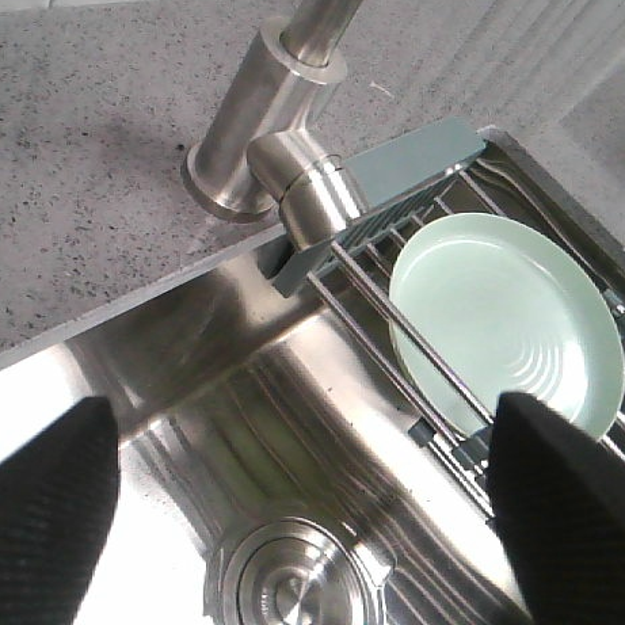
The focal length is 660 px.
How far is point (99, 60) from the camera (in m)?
0.37
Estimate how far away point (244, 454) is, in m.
0.49
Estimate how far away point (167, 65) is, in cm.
39.7
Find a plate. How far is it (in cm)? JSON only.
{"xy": [509, 309], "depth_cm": 49.3}
